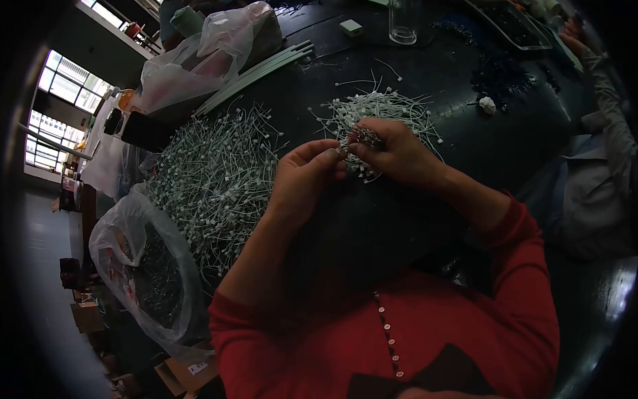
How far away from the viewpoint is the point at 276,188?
259mm

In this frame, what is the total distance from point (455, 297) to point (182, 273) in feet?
1.524

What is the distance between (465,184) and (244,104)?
43.3cm

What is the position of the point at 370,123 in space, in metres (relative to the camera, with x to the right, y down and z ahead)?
(0.060, -0.090, 0.229)

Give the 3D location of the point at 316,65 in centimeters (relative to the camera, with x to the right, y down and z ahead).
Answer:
(-0.9, -28.6, 38.0)

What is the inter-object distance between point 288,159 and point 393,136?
0.139 meters

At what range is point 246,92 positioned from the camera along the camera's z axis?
407mm

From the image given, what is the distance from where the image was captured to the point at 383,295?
0.938 ft

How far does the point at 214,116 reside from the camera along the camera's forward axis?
1.368 feet

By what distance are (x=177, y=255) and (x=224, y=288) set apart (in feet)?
0.461

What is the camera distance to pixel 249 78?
1.346 feet

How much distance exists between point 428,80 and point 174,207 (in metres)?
0.589

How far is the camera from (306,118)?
35.8 centimetres

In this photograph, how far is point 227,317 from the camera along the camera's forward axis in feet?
0.853

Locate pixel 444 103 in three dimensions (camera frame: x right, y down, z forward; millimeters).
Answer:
(229, -178, 302)

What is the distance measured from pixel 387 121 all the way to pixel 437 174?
0.275ft

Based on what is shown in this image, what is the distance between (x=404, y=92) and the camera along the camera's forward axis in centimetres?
32.0

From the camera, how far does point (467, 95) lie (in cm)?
29.8
